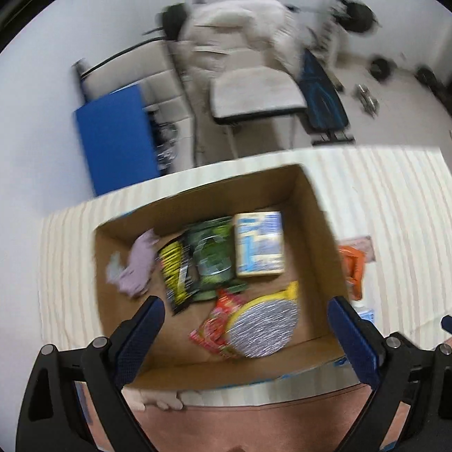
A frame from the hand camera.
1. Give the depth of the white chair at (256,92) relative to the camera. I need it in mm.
838
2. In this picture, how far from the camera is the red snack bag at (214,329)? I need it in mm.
316
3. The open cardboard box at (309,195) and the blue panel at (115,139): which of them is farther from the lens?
blue panel
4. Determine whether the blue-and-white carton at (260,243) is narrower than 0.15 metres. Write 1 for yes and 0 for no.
1
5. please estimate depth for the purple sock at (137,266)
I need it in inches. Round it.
13
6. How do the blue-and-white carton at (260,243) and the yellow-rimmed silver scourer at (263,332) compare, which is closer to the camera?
yellow-rimmed silver scourer
